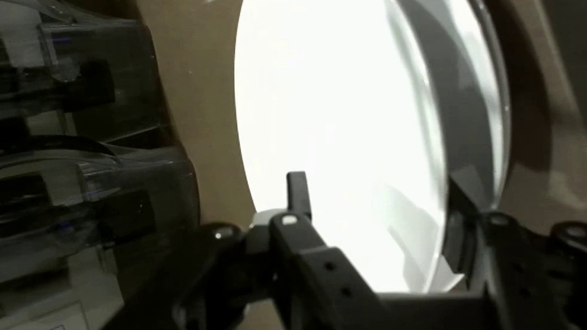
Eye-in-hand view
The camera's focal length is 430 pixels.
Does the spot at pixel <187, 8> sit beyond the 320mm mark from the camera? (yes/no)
yes
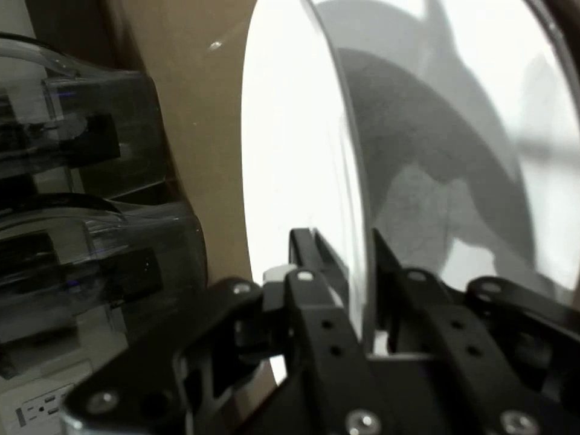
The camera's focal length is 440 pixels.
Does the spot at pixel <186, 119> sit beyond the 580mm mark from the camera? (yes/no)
no
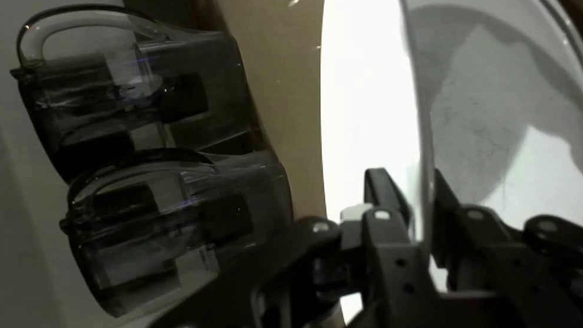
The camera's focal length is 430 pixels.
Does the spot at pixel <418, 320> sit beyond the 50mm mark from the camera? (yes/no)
yes
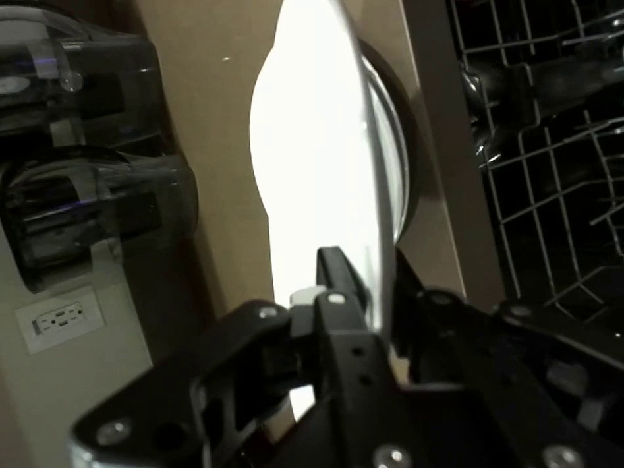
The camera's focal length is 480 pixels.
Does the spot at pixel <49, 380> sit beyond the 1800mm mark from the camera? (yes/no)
no
